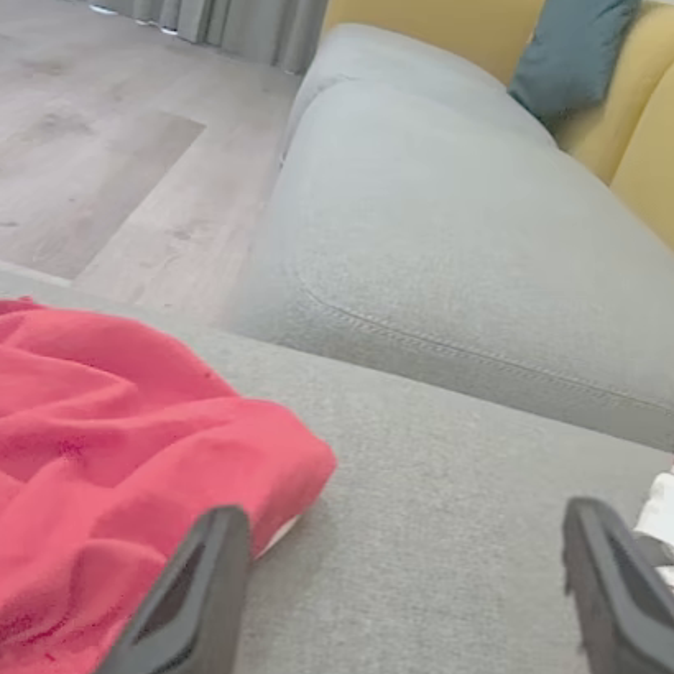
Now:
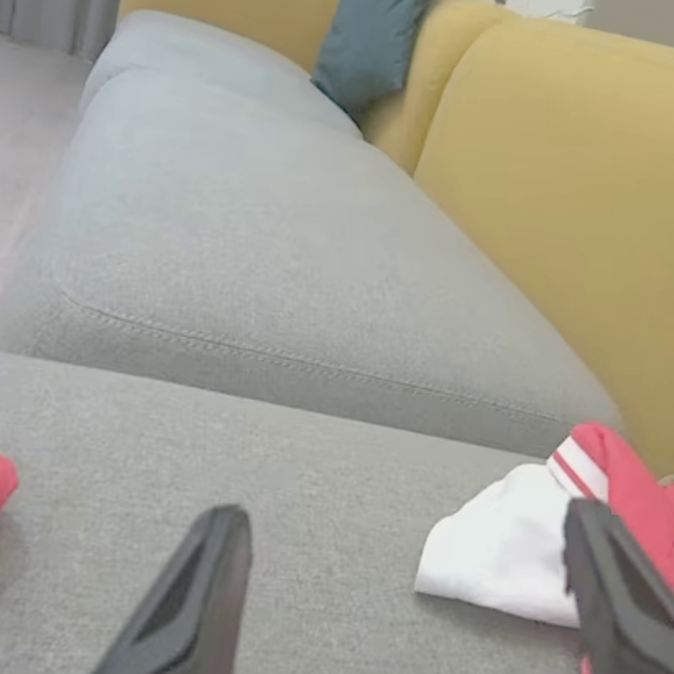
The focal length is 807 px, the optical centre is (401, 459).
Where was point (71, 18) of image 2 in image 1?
[276, 32]
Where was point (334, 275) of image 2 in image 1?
[554, 284]
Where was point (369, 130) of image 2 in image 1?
[565, 141]
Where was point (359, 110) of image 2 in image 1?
[555, 121]
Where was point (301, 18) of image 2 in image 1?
[500, 30]
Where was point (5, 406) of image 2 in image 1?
[292, 393]
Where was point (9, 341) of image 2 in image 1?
[257, 333]
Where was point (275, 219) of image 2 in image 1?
[494, 227]
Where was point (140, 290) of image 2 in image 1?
[377, 291]
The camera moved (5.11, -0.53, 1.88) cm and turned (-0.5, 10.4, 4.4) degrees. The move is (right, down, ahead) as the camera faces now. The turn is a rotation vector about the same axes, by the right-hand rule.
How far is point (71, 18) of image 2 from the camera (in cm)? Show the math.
Match in image 1: (276, 32)
Lens distortion: too large to triangulate
Depth ≈ 314.8 cm
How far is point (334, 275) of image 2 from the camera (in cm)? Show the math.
Match in image 1: (554, 284)
Lens distortion: small
Corrected for the turn = (554, 284) rotated by (0.5, -10.4, -4.4) degrees = (392, 274)
Disparity in x = 392 - 334 = 58 px
Pixels from centre = 392 - 401 = -9 px
Depth = (focal length * move right - pixels from centre * move ahead) / disparity = (807 * 5.11 - (-9) * 1.88) / 58 = (4123.77 - (-16.92)) / 58 = 4140.69 / 58 = 71.4 cm
